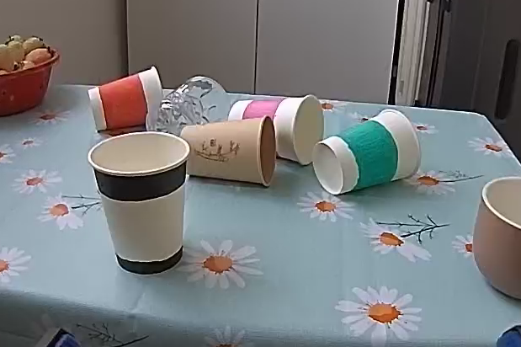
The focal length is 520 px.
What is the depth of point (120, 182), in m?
0.343
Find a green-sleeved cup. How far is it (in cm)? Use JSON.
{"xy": [365, 152], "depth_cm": 49.5}
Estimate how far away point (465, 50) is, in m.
1.322
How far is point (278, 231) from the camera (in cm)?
45.2
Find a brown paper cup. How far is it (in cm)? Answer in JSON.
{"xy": [231, 152], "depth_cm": 49.6}
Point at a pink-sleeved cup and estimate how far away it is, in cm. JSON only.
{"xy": [281, 124], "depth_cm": 54.4}
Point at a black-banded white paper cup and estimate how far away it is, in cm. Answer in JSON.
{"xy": [140, 201], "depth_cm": 35.2}
